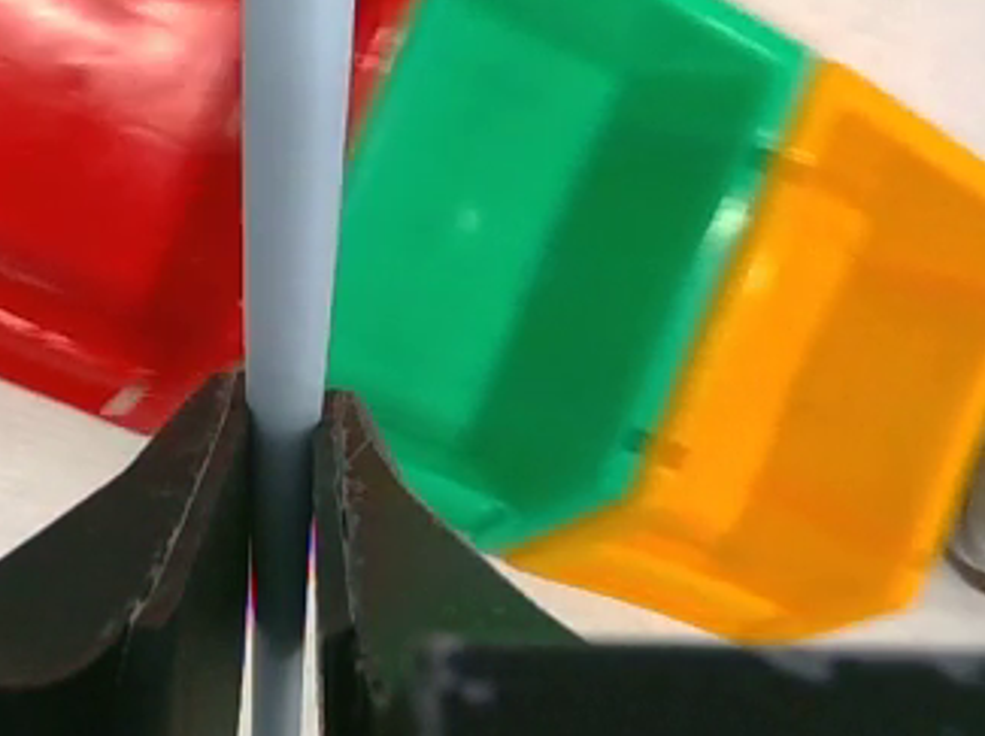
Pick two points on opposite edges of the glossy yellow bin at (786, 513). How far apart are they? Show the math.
Actual span ≈ 17.7 cm
Edge pixels: (683, 618), (977, 159)
Span in pixels = √((977 - 683)² + (618 - 159)²) = 545 px
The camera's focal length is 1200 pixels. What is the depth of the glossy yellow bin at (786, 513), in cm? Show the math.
Distance from the camera = focal length × actual span / span in pixels = 1200 × 17.7 / 545 = 39.0 cm
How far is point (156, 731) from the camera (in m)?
0.080
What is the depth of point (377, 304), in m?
0.392
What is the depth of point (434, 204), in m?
0.394
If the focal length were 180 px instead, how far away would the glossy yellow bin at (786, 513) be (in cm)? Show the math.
Distance from the camera = focal length × actual span / span in pixels = 180 × 17.7 / 545 = 5.8 cm
